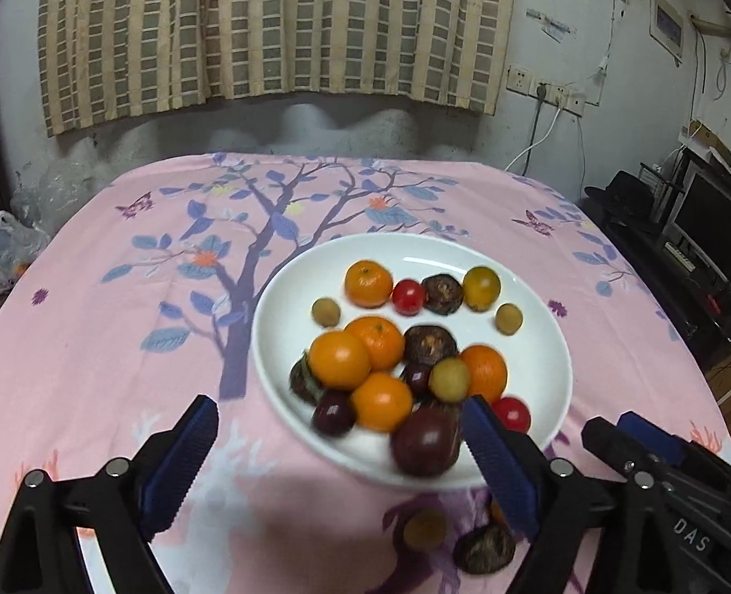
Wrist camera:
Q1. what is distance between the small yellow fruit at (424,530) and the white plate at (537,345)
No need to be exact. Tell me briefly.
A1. approx 19 centimeters

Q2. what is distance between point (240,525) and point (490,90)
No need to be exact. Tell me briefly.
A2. approx 100 centimeters

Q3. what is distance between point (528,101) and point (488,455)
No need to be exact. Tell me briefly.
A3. approx 116 centimeters

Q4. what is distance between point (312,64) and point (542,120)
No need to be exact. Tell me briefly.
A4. approx 77 centimeters

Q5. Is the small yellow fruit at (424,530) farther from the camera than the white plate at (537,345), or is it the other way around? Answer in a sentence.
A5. The farther one is the white plate.

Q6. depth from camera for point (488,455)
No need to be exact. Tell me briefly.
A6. About 9 centimeters from the camera.

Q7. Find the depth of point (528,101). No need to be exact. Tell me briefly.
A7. Estimated at 86 centimeters.

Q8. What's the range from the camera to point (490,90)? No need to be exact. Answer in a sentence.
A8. Its depth is about 73 centimeters.

